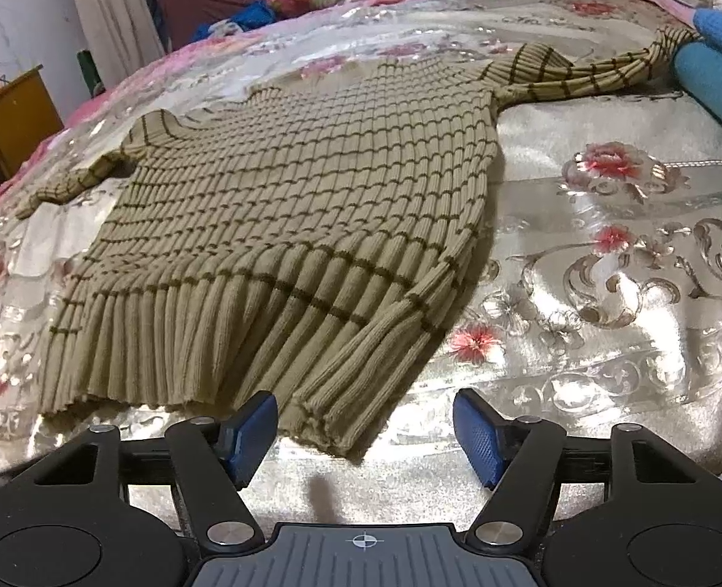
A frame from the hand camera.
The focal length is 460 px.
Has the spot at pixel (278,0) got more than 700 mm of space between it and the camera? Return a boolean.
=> true
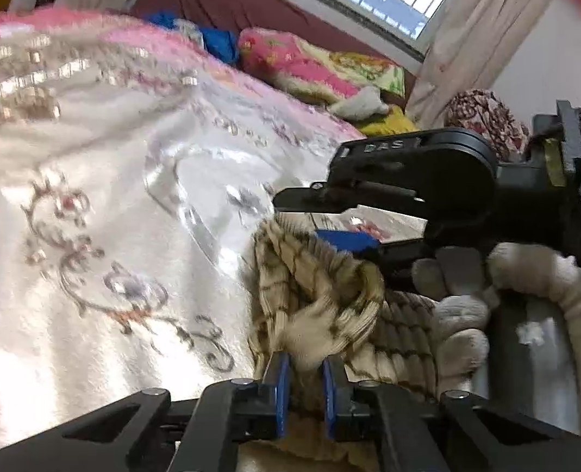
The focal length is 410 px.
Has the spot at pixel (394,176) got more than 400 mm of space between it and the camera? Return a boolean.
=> false
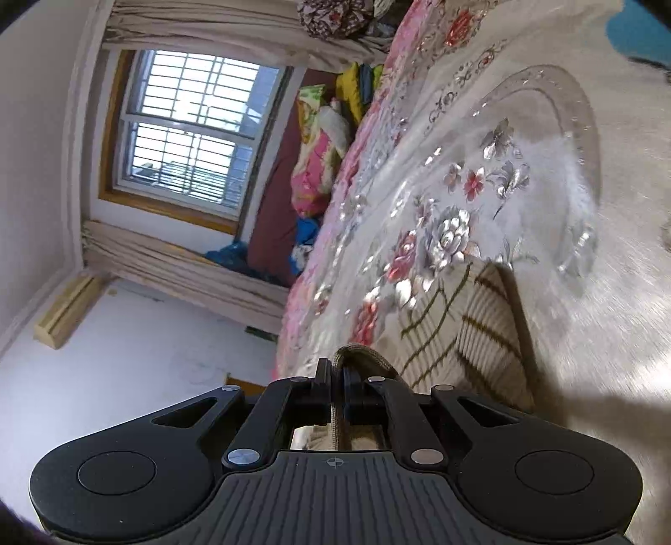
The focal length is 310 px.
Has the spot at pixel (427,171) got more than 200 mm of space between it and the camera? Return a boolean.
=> true
